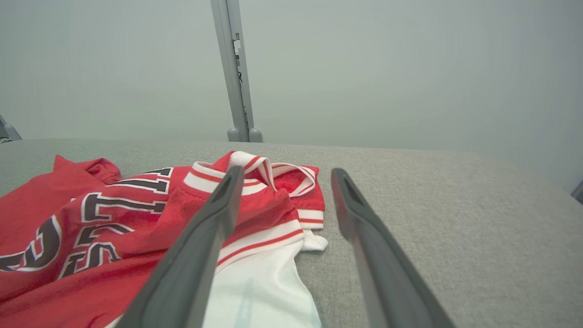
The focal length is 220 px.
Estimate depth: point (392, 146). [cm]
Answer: 64.2 cm
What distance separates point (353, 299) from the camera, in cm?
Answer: 15.9 cm
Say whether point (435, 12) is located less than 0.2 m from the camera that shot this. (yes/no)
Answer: no
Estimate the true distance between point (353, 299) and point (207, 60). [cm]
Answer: 62.0 cm
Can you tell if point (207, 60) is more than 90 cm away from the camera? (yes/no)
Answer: no
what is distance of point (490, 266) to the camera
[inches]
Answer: 7.0 in
